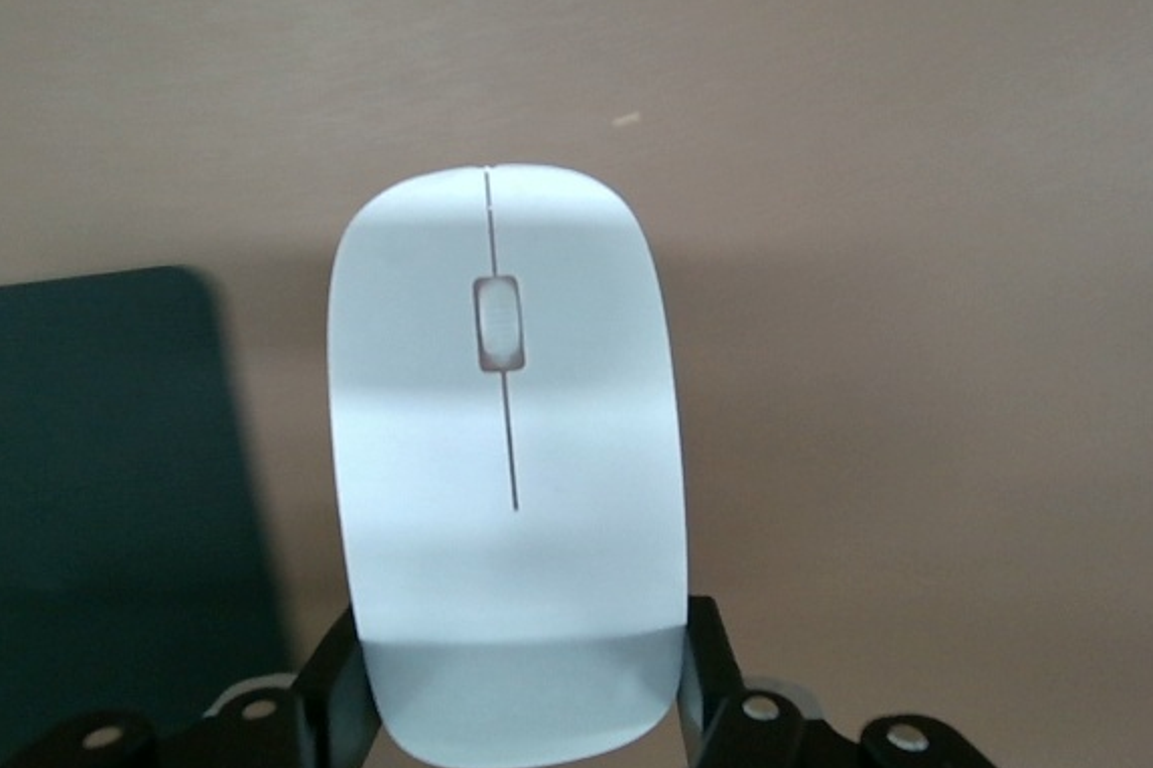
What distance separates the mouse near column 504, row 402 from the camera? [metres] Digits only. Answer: 0.129
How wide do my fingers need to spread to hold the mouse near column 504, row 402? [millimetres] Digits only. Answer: 57
